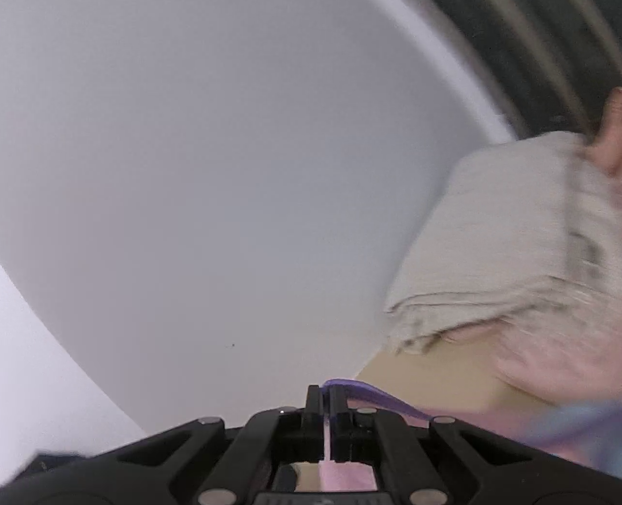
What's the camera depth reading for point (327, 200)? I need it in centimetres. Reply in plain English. Approximately 54.2 centimetres.
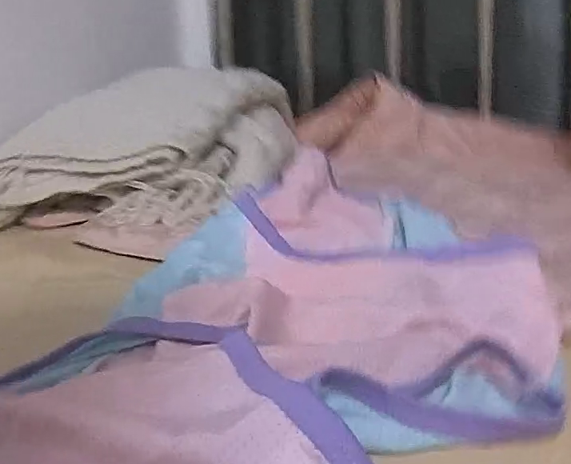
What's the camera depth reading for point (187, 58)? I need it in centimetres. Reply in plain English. Approximately 105.3 centimetres.
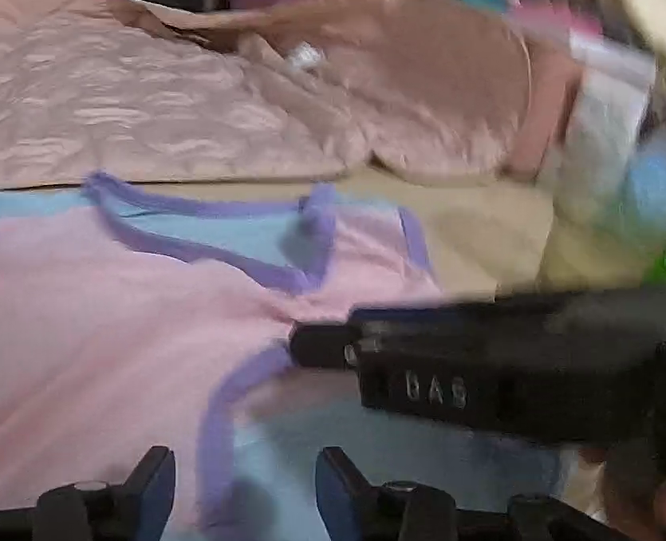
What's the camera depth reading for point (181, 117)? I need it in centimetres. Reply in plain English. Approximately 47.4 centimetres.
